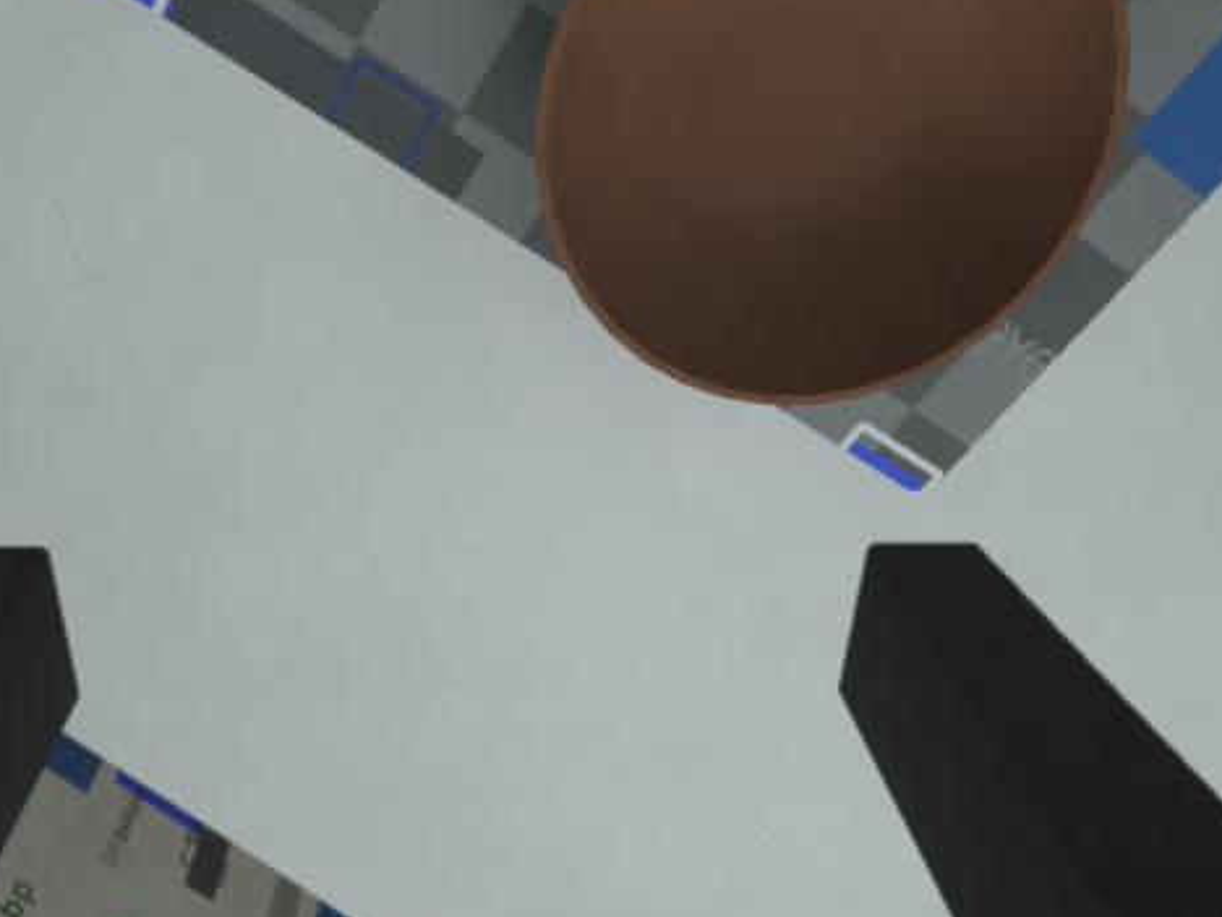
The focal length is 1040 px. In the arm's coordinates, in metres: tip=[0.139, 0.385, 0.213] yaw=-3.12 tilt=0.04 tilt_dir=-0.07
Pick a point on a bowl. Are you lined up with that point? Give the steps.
Bowl: pixel (831, 111)
Spot straight below the gripper: (489, 139)
Offset right in the image ≈ 0.097 m
Offset up in the image ≈ 0.009 m
Image right, in the arm's axes = (cos(yaw), sin(yaw)) = (cos(-3.12), sin(-3.12)) = (-1.000, -0.022)
Image up, in the arm's axes = (-sin(yaw), cos(yaw)) = (0.022, -1.000)
Move = offset right * image right + offset up * image up = 0.097 * (-1.000, -0.022) + 0.009 * (0.022, -1.000) = (-0.097, -0.011) m
Target = tip + move = (0.139, 0.385) + (-0.097, -0.011) = (0.042, 0.374) m
Length of the move = sqrt((-0.097)^2 + (-0.011)^2) = 0.098 m
Lined up (within 0.02 m)? 0.098 >= 0.02, so no
